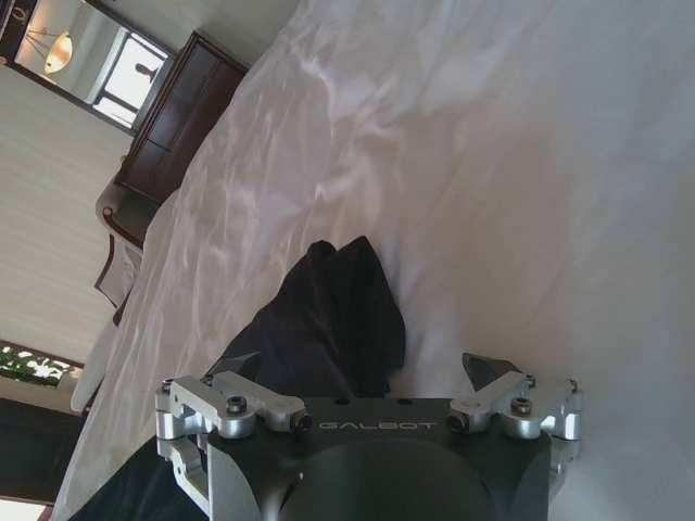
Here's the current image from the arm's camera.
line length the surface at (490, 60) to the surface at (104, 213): 117 in
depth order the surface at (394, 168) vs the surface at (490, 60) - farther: the surface at (394, 168)
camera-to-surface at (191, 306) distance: 27 in
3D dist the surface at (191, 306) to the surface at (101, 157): 124 in
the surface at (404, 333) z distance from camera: 10 in
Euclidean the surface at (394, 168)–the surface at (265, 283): 8 in
